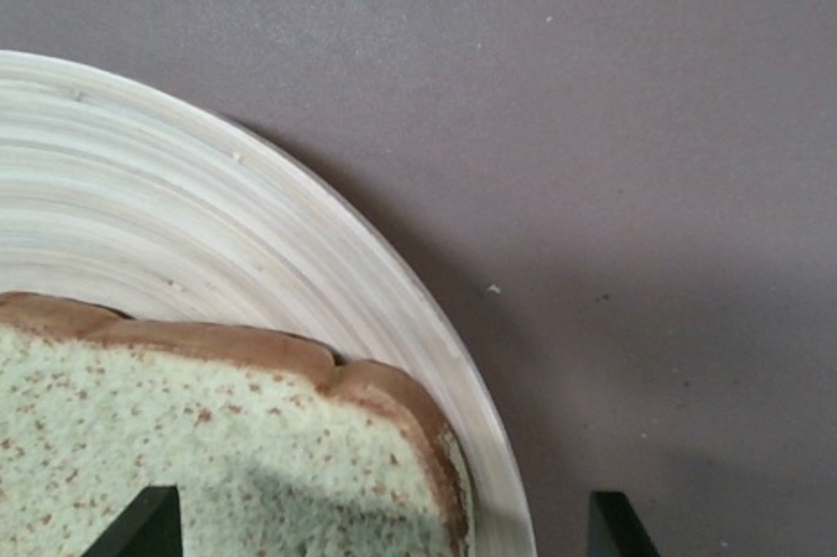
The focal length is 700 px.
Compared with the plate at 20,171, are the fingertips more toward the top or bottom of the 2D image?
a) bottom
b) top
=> a
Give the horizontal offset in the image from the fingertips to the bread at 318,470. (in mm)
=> left by 18mm
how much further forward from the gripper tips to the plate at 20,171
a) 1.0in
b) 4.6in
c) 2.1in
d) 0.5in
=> a
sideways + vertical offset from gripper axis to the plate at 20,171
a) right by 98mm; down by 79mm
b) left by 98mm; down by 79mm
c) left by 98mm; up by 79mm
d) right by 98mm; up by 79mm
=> c
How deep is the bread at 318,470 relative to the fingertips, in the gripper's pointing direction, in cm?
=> 0.5cm
